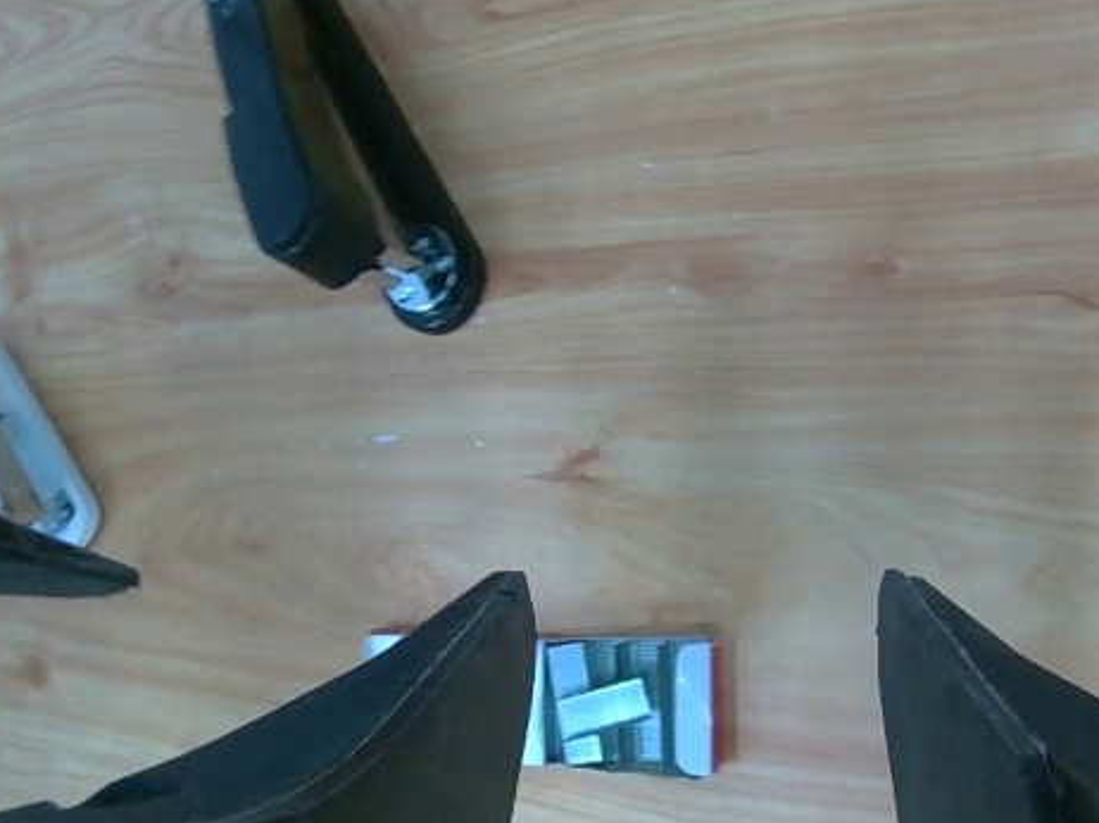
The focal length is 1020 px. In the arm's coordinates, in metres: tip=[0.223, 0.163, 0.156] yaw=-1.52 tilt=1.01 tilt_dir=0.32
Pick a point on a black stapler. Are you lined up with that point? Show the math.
Black stapler: pixel (353, 215)
Going straight down, the gripper lands at: (890, 583)
Error right in the image ≈ -0.138 m
Error up in the image ≈ 0.105 m
Image right, in the arm's axes = (cos(yaw), sin(yaw)) = (cos(-1.52), sin(-1.52)) = (0.051, -0.999)
Image up, in the arm's axes = (-sin(yaw), cos(yaw)) = (0.999, 0.051)
Move = error right × image right + error up × image up = -0.138 × (0.051, -0.999) + 0.105 × (0.999, 0.051) = (0.098, 0.143) m
Goal = tip + move = (0.223, 0.163) + (0.098, 0.143) = (0.321, 0.306) m
Distance to move = √(0.098² + 0.143²) = 0.173 m
Lined up (within 0.02 m)? 0.173 ≥ 0.02, so no
